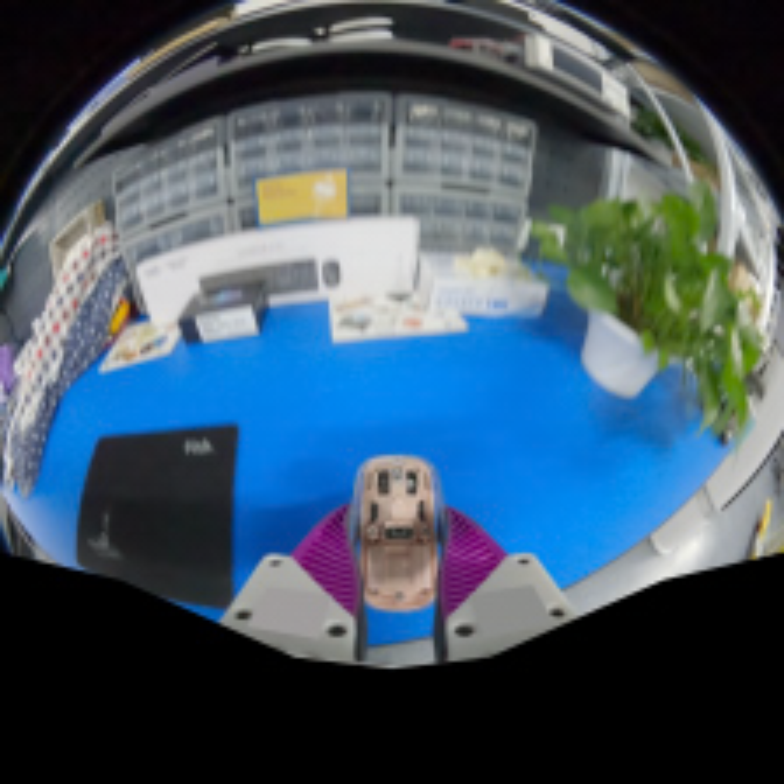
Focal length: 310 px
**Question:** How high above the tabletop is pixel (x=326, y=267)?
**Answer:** 2.5 inches

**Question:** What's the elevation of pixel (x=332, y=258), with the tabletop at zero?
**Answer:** 3.1 inches

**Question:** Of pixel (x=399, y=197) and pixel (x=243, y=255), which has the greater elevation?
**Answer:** pixel (x=399, y=197)

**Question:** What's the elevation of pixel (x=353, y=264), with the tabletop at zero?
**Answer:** 2.6 inches

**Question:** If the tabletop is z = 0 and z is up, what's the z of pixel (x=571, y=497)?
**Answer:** 0.0 inches

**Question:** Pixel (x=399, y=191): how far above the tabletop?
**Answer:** 7.4 inches

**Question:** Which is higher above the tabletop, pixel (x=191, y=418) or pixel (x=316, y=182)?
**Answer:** pixel (x=316, y=182)

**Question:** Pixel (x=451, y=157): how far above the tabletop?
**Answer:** 10.4 inches

